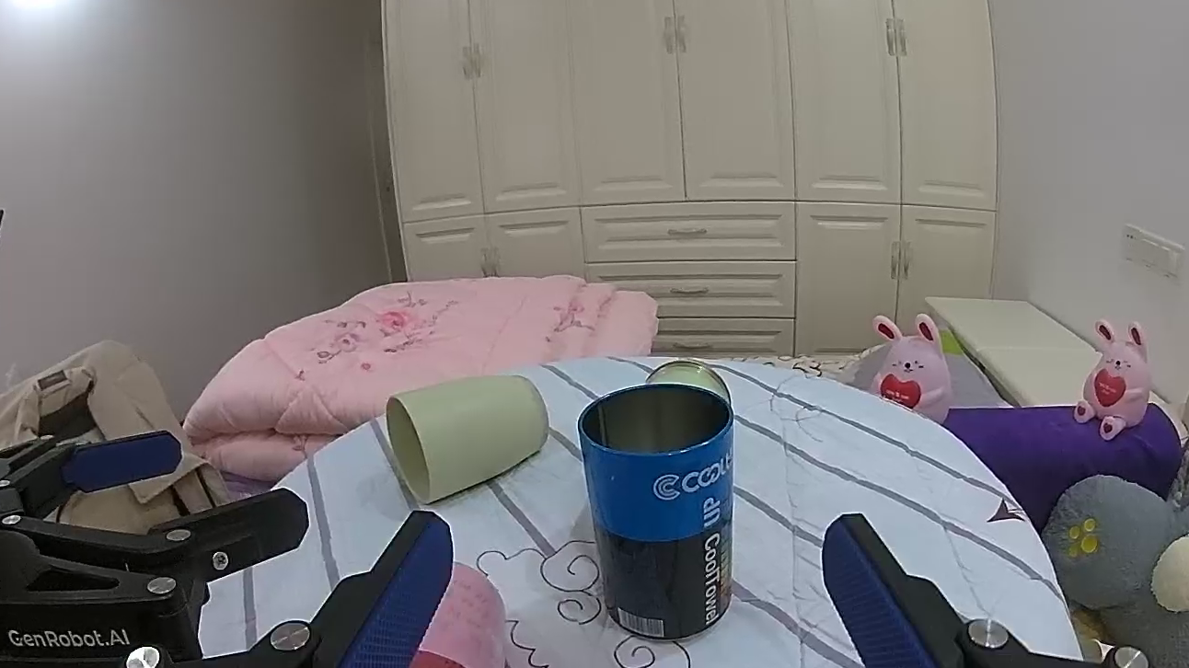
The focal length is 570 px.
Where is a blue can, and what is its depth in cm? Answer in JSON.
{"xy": [642, 488], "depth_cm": 21.9}
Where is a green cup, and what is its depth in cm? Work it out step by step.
Location: (458, 433)
Edge pixels: (454, 381), (485, 481)
Apparent span = √((485 - 454)² + (481 - 381)²) = 105 px
True span ≈ 7.3 cm
Depth = focal length × true span / apparent span = 570 × 7.3 / 105 = 39.6 cm
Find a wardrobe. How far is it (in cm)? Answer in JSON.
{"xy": [688, 43], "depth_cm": 178.7}
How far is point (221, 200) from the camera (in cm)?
221.8
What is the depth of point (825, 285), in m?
2.029
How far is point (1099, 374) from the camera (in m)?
0.630
